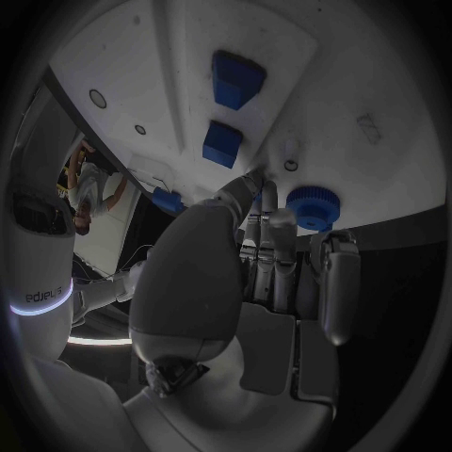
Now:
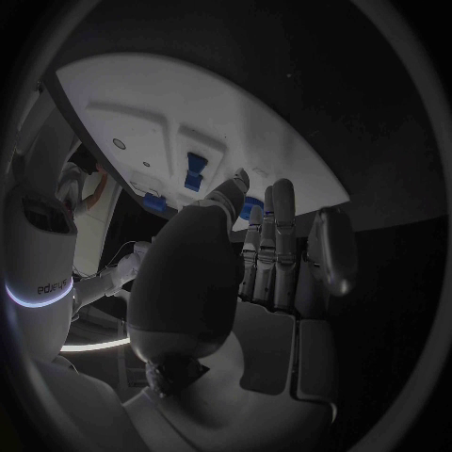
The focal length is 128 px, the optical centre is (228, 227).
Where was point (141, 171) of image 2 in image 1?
[142, 153]
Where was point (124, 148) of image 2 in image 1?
[105, 105]
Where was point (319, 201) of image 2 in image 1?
[417, 200]
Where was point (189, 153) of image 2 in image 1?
[216, 61]
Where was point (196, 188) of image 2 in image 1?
[227, 159]
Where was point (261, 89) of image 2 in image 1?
out of view
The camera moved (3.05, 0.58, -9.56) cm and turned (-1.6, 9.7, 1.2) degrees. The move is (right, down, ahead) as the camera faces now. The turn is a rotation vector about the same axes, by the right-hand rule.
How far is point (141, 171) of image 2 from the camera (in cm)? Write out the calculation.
In image 1: (142, 153)
Lens distortion: too large to triangulate
Depth by eye ≈ 21.4 cm
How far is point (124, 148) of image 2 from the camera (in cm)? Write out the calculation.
In image 1: (105, 105)
Lens distortion: too large to triangulate
Depth by eye ≈ 13.6 cm
